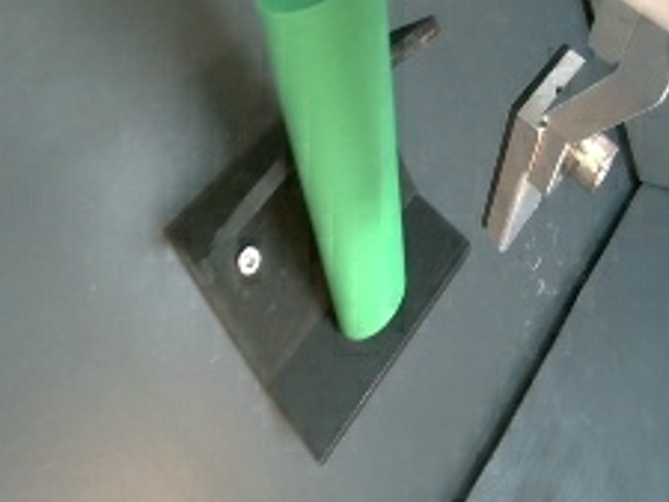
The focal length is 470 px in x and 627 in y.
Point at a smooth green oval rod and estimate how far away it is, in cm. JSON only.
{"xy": [322, 1], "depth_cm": 12.5}
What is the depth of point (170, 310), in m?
0.214
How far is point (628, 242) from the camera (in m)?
0.389
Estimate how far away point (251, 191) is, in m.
0.171
